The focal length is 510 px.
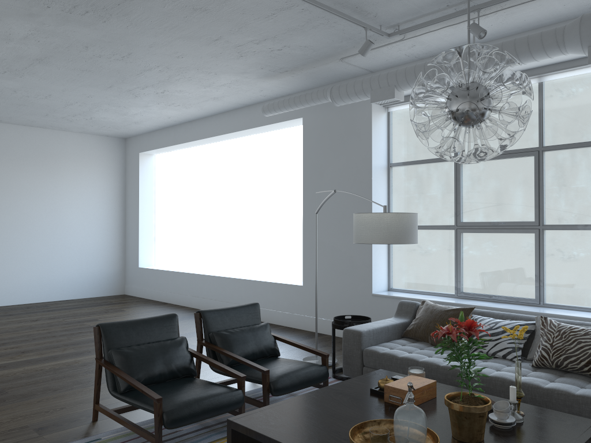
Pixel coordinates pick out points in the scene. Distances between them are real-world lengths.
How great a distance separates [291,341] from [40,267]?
6.94 meters

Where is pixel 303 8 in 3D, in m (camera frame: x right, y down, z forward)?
(0.07, -1.80, 4.32)

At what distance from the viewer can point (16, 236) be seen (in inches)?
361

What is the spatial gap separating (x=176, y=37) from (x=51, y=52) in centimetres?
147

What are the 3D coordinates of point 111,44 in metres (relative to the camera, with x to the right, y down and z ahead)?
(-1.85, -1.79, 5.16)

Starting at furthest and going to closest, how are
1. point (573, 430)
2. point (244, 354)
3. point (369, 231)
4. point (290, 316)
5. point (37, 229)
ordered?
point (37, 229) > point (290, 316) > point (244, 354) > point (369, 231) > point (573, 430)

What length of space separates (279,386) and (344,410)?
993mm

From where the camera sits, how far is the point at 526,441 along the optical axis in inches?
90.9

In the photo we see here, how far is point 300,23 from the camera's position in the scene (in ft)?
15.2

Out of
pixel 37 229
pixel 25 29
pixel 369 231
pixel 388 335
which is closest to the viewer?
pixel 369 231

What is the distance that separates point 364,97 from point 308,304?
9.42 feet

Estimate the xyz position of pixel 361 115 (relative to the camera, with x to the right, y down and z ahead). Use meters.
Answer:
(0.80, -1.30, 6.23)

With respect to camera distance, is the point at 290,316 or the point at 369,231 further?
the point at 290,316

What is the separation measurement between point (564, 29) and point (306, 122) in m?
3.52

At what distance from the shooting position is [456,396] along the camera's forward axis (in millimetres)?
2451

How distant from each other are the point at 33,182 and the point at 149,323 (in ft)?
22.4

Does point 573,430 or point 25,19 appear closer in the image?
point 573,430

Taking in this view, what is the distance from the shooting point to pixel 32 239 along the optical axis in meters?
9.35

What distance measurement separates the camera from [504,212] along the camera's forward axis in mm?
17505

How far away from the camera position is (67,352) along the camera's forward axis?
5.65m

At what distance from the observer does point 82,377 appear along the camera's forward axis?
469 centimetres

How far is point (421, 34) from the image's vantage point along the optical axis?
491cm

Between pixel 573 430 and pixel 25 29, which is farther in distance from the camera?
pixel 25 29
